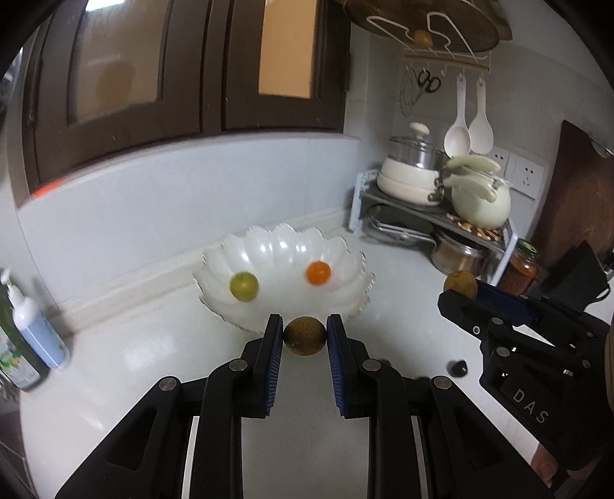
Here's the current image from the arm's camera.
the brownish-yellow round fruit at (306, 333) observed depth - 115 millimetres
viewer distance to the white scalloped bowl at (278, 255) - 479 millimetres
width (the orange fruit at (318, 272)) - 44 millimetres
